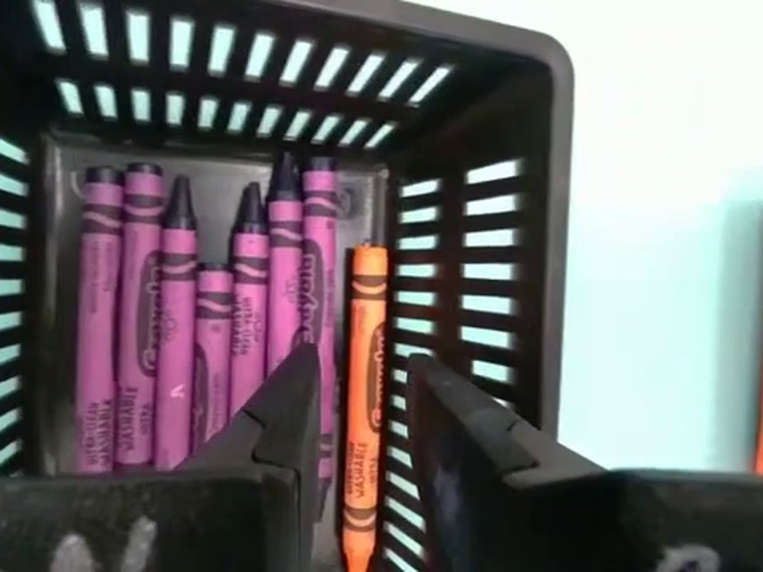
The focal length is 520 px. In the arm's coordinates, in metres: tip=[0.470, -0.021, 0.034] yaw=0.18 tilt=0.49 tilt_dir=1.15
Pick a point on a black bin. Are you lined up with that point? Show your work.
Black bin: at (436, 143)
Where the gripper would land: (323, 360)
Error right in the image ≈ 0.024 m
Error up in the image ≈ 0.057 m
Image right, in the arm's axes = (cos(yaw), sin(yaw)) = (cos(0.18), sin(0.18)) = (0.984, 0.179)
Image up, in the arm's axes = (-sin(yaw), cos(yaw)) = (-0.179, 0.984)
Move = error right · image right + error up · image up = 0.024 · (0.984, 0.179) + 0.057 · (-0.179, 0.984) = (0.013, 0.060) m
New position = tip + move = (0.470, -0.021) + (0.013, 0.060) = (0.483, 0.039) m
Length of the move = √(0.013² + 0.060²) = 0.061 m
Lined up (within 0.02 m)? 0.061 ≥ 0.02, so no
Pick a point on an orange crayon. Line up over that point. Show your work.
Orange crayon: at (369, 272)
Where the gripper would land: (323, 360)
Error right in the image ≈ 0.013 m
Error up in the image ≈ 0.024 m
Image right, in the arm's axes = (cos(yaw), sin(yaw)) = (cos(0.18), sin(0.18)) = (0.984, 0.179)
Image up, in the arm's axes = (-sin(yaw), cos(yaw)) = (-0.179, 0.984)
Move = error right · image right + error up · image up = 0.013 · (0.984, 0.179) + 0.024 · (-0.179, 0.984) = (0.008, 0.026) m
New position = tip + move = (0.470, -0.021) + (0.008, 0.026) = (0.478, 0.005) m
Length of the move = √(0.008² + 0.026²) = 0.027 m
Lined up already (within 0.02 m)? 0.027 ≥ 0.02, so no
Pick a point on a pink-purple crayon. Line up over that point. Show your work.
Pink-purple crayon: at (178, 239)
Where the gripper would land: (323, 360)
Error right in the image ≈ -0.039 m
Error up in the image ≈ 0.031 m
Image right, in the arm's axes = (cos(yaw), sin(yaw)) = (cos(0.18), sin(0.18)) = (0.984, 0.179)
Image up, in the arm's axes = (-sin(yaw), cos(yaw)) = (-0.179, 0.984)
Move = error right · image right + error up · image up = -0.039 · (0.984, 0.179) + 0.031 · (-0.179, 0.984) = (-0.044, 0.024) m
New position = tip + move = (0.470, -0.021) + (-0.044, 0.024) = (0.426, 0.003) m
Length of the move = √((-0.044)² + 0.024²) = 0.050 m
Lined up already (within 0.02 m)? 0.050 ≥ 0.02, so no
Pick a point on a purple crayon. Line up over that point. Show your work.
Purple crayon: at (100, 208)
Where the gripper would land: (323, 360)
Error right in the image ≈ -0.057 m
Error up in the image ≈ 0.039 m
Image right, in the arm's axes = (cos(yaw), sin(yaw)) = (cos(0.18), sin(0.18)) = (0.984, 0.179)
Image up, in the arm's axes = (-sin(yaw), cos(yaw)) = (-0.179, 0.984)
Move = error right · image right + error up · image up = -0.057 · (0.984, 0.179) + 0.039 · (-0.179, 0.984) = (-0.063, 0.028) m
New position = tip + move = (0.470, -0.021) + (-0.063, 0.028) = (0.407, 0.007) m
Length of the move = √((-0.063)² + 0.028²) = 0.069 m
Lined up already (within 0.02 m)? 0.069 ≥ 0.02, so no
